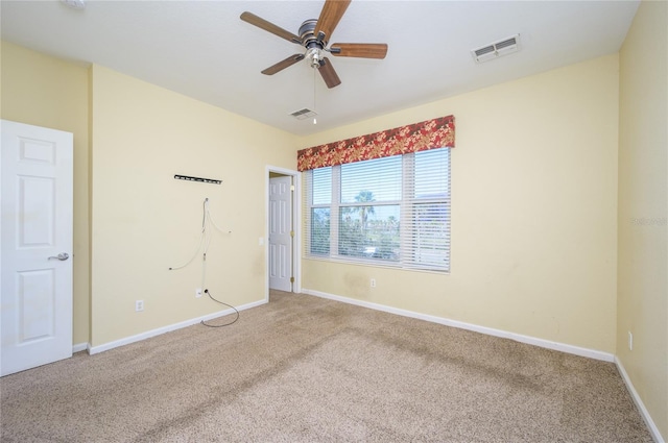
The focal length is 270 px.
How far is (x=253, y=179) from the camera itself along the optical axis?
13.3 feet

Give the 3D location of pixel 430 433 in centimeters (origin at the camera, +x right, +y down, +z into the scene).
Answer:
(57, 126, 161)

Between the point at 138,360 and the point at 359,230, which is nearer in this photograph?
the point at 138,360

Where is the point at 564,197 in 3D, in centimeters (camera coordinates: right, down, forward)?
(222, -23, 261)

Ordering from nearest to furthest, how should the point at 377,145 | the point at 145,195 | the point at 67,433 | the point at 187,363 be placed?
the point at 67,433 < the point at 187,363 < the point at 145,195 < the point at 377,145

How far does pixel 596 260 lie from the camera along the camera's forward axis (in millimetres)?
2469

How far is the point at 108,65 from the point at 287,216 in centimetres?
297

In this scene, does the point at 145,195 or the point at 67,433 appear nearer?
the point at 67,433

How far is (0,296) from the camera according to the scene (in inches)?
86.1

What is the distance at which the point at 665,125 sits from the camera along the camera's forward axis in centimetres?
156

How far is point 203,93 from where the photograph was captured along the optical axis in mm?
3201

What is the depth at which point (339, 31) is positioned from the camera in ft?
7.04

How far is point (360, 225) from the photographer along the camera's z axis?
4156 millimetres

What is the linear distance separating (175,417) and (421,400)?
163cm

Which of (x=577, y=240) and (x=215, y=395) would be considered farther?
(x=577, y=240)

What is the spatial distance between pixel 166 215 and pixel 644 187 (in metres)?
4.23

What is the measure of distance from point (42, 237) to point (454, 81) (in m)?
4.22

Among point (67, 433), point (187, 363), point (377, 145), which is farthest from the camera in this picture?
point (377, 145)

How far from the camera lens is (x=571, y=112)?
8.46ft

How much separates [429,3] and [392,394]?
2794 mm

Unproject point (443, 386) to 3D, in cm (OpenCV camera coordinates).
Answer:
(83, 126, 207)

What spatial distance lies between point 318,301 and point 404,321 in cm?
141

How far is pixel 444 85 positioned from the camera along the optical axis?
118 inches
